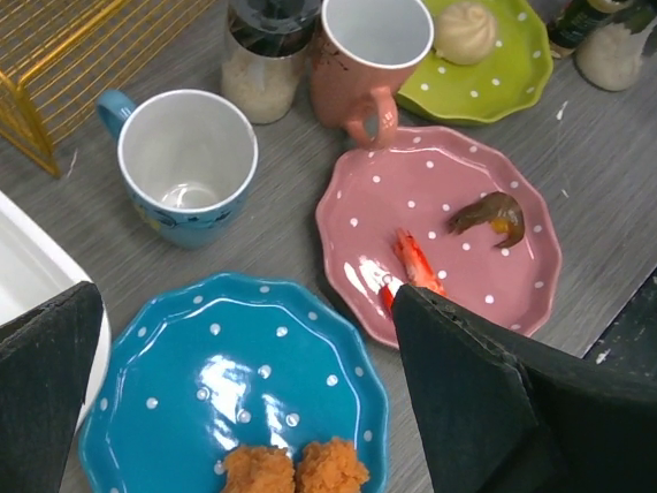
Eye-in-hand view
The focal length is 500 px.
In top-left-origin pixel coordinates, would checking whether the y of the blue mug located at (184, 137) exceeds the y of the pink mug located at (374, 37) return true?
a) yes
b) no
a
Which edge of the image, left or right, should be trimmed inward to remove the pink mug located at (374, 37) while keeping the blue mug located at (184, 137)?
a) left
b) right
b
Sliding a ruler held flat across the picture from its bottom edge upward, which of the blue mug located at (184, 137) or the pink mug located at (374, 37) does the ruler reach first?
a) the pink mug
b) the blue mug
b
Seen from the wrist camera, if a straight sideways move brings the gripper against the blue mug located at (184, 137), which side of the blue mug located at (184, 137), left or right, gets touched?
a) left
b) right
b
